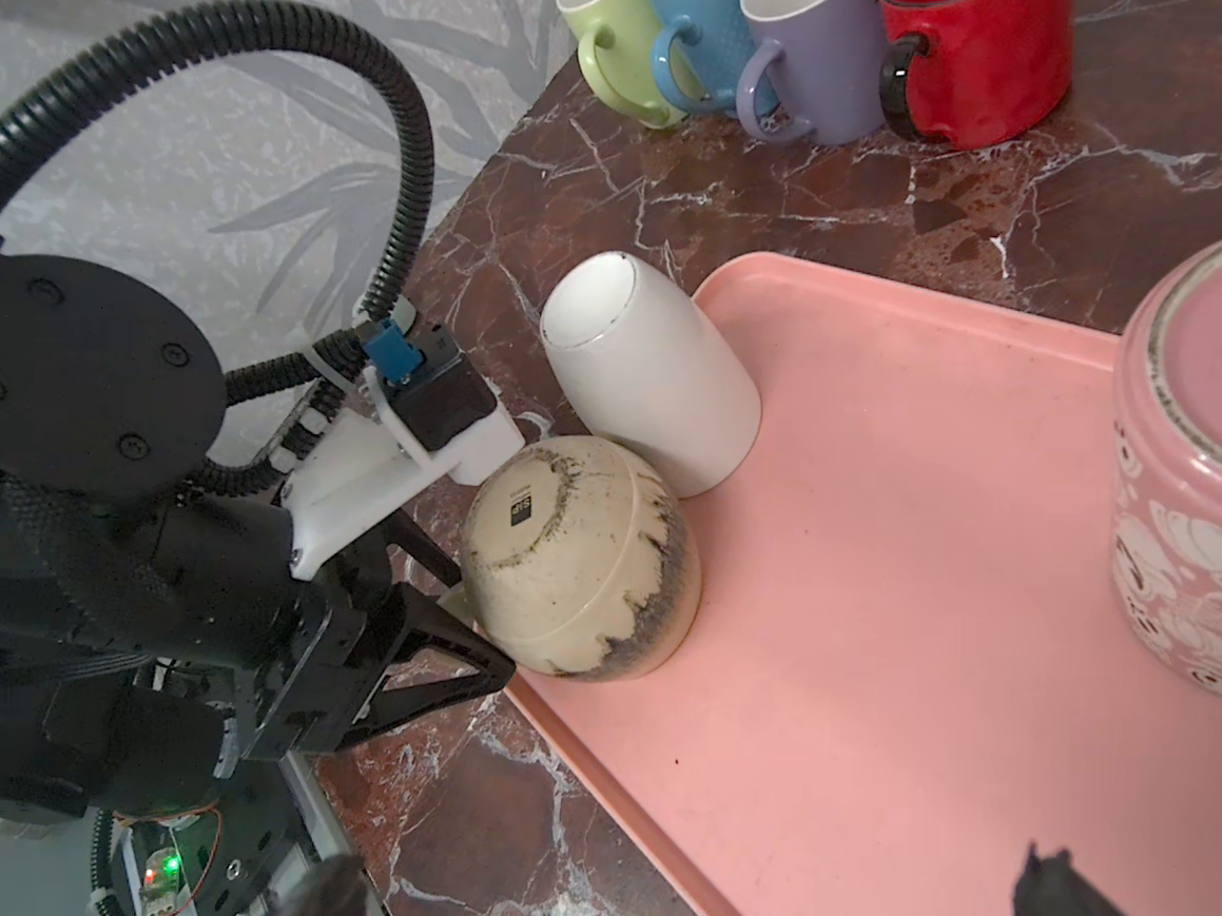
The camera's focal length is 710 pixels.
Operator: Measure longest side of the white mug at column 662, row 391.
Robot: about 11.8 centimetres
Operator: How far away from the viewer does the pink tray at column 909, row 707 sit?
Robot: about 27.5 centimetres
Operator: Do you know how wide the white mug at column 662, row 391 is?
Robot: about 7.3 centimetres
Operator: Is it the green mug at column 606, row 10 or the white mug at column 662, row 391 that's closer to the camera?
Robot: the white mug
